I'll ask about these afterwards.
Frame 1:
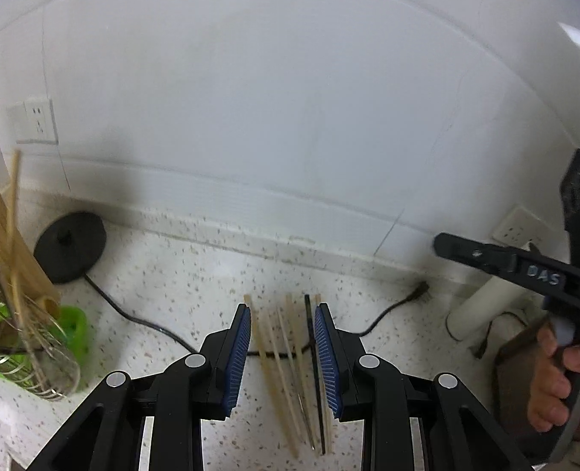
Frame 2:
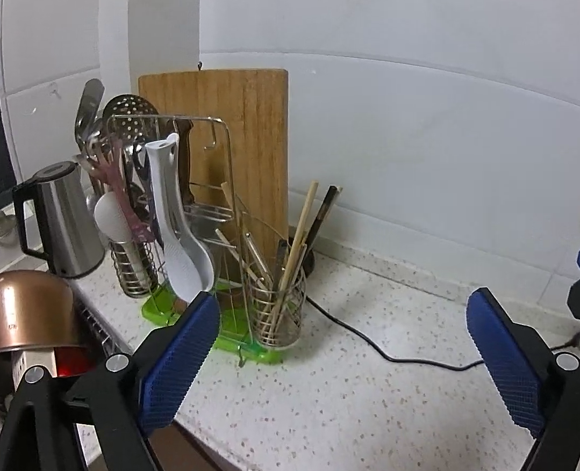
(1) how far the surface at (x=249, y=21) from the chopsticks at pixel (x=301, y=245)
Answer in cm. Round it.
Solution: around 51 centimeters
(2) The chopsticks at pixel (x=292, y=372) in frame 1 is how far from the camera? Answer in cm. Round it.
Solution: around 32 centimeters
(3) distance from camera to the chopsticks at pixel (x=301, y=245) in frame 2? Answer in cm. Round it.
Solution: around 37 centimeters
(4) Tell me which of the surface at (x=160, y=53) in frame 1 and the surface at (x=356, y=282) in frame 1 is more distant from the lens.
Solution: the surface at (x=356, y=282) in frame 1
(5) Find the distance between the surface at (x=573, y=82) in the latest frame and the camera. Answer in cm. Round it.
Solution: around 30 centimeters
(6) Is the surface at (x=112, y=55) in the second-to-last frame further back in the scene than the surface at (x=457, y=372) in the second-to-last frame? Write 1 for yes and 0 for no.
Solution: 0
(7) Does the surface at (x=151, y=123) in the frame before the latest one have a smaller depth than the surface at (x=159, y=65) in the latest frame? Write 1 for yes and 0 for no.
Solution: 1
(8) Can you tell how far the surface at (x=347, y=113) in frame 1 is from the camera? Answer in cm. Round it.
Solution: around 28 centimeters
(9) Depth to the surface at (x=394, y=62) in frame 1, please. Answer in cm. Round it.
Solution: around 23 centimeters
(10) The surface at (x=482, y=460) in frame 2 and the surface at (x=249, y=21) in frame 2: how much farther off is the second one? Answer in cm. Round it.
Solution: around 26 centimeters
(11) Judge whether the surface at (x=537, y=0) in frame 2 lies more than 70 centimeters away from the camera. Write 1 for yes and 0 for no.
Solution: 0
